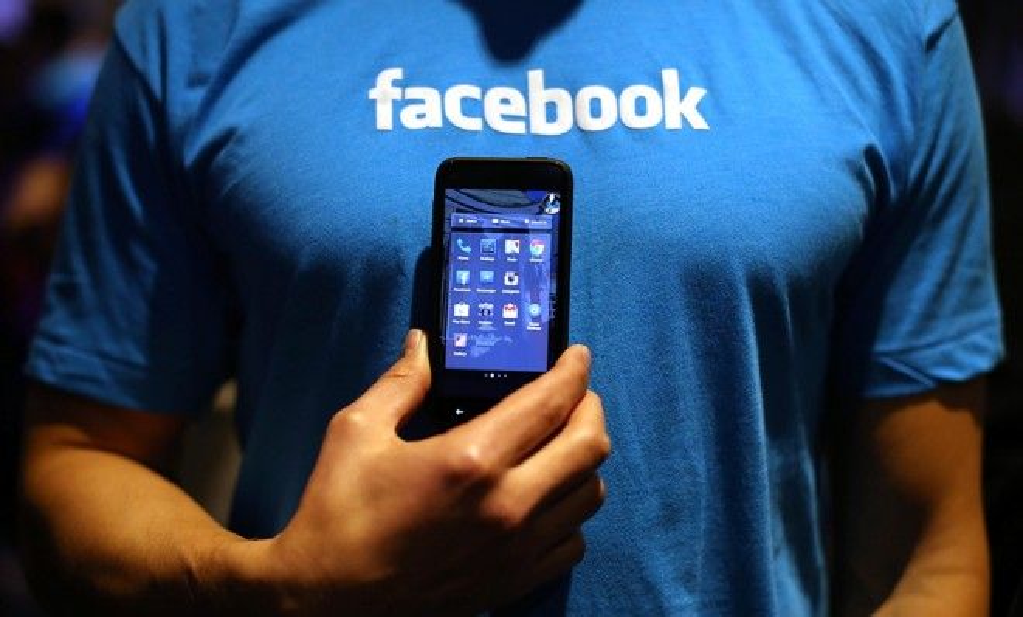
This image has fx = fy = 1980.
camera range to the black smartphone at (498, 276) (centimeters)	89.5
distance from camera to the spot at pixel (634, 284) (centimeters)	90.6
the black smartphone at (498, 276)–the spot at pixel (552, 408) distance (centimeters)	8.5
viewer distance to the spot at pixel (389, 306) (centimeters)	91.2
depth at the spot at pixel (552, 408) (centimeters)	83.5
the spot at pixel (230, 188) observed depth (centimeters)	92.8
distance the spot at pixel (230, 188) to the spot at pixel (634, 284) (centimeters)	19.5
